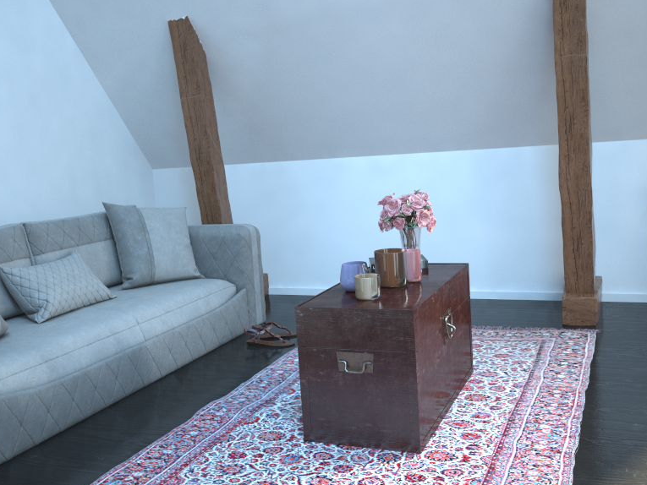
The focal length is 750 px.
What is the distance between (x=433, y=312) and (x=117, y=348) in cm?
142

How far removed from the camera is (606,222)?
452 centimetres

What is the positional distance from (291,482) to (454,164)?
289cm

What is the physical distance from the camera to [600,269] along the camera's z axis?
457 cm

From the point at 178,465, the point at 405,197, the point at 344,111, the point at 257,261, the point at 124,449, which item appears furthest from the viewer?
the point at 344,111

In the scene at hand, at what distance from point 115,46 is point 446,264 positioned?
276cm

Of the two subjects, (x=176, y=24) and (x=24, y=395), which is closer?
(x=24, y=395)

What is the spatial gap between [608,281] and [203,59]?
9.20 feet

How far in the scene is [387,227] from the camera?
309cm

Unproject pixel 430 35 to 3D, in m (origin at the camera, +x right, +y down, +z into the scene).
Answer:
(0.60, -1.15, 4.18)

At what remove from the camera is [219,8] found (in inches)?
172

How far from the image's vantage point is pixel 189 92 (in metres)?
4.61

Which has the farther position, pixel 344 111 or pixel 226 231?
pixel 344 111

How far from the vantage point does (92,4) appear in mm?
4565

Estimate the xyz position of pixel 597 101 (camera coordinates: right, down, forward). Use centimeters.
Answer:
(153, -79, 426)

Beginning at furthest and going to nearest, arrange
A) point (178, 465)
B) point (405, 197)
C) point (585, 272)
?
point (585, 272) > point (405, 197) > point (178, 465)

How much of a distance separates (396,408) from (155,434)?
939 mm

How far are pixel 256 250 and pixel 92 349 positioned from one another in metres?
1.47

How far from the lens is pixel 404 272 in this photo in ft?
9.38

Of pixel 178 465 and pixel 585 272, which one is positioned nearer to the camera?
pixel 178 465

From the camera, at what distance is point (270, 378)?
342 cm

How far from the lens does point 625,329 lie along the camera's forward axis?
12.9 ft

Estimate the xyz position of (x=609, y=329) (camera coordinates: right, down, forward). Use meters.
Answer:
(1.47, 0.45, 3.95)
